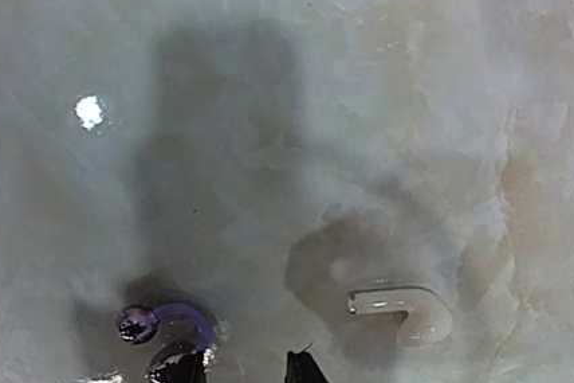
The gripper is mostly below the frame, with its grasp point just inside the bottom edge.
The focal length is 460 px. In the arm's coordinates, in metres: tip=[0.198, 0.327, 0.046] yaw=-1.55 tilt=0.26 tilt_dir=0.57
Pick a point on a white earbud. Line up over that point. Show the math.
White earbud: at (401, 309)
Spot straight below the gripper: (260, 289)
Error right in the picture ≈ 0.042 m
Error up in the picture ≈ -0.006 m
Picture right, in the arm's axes = (cos(yaw), sin(yaw)) = (cos(-1.55), sin(-1.55)) = (0.021, -1.000)
Picture up, in the arm's axes = (-sin(yaw), cos(yaw)) = (1.000, 0.021)
Move = error right × picture right + error up × picture up = 0.042 × (0.021, -1.000) + (-0.006) × (1.000, 0.021) = (-0.005, -0.042) m
Target = tip + move = (0.198, 0.327) + (-0.005, -0.042) = (0.193, 0.285) m
Length of the move = √((-0.005)² + (-0.042)²) = 0.042 m
Already lined up (within 0.02 m)? 0.042 ≥ 0.02, so no
